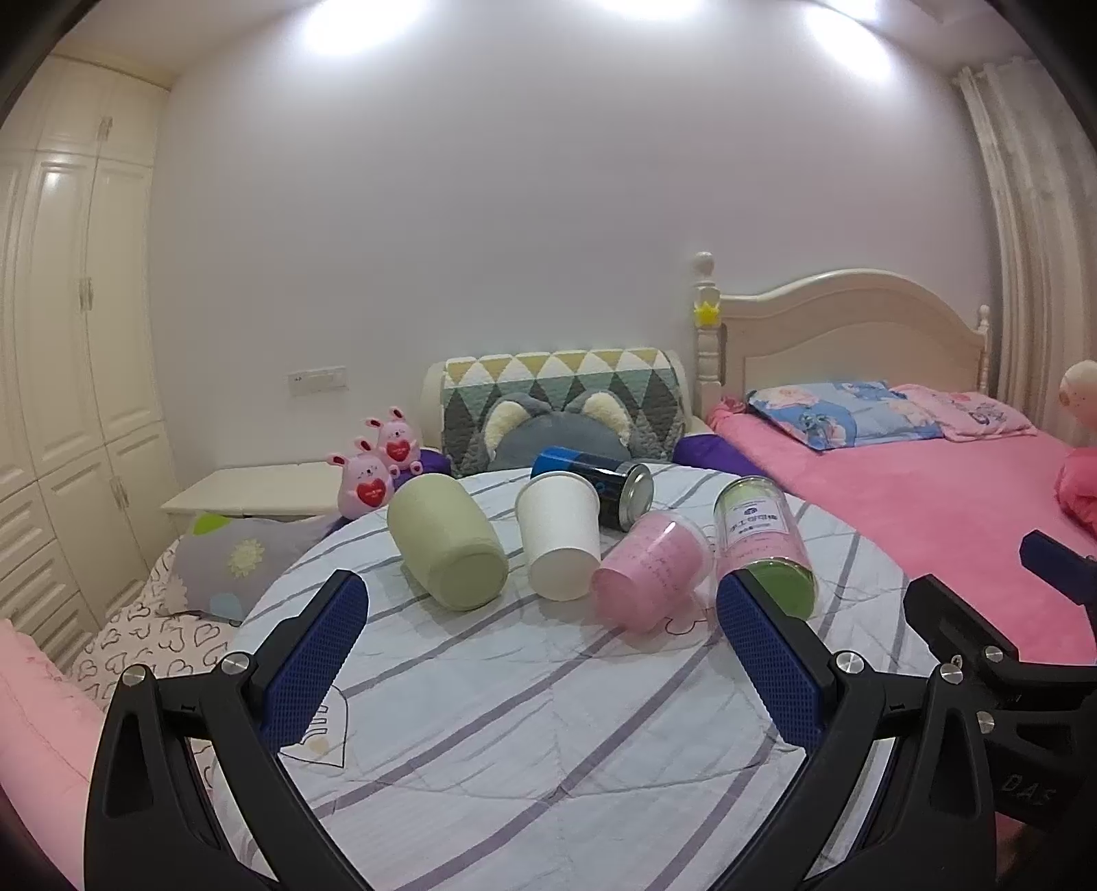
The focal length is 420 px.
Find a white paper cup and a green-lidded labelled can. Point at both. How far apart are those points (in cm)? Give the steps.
White paper cup: pixel (559, 538), depth ~ 28.9 cm
Green-lidded labelled can: pixel (764, 541), depth ~ 23.1 cm
Gap in the image plane ~ 12.6 cm
Depth gap = 28.9 - 23.1 = 5.8 cm
Total distance = sqrt(gap in the image plane**2 + depth gap**2) = sqrt(12.6**2 + 5.8**2) = 13.9 cm
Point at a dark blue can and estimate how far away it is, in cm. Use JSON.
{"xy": [602, 484], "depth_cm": 37.6}
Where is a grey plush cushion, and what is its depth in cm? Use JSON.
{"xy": [559, 425], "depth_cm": 100.3}
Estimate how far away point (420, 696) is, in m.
0.210
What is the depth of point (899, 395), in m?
1.113
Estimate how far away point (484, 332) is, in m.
1.255
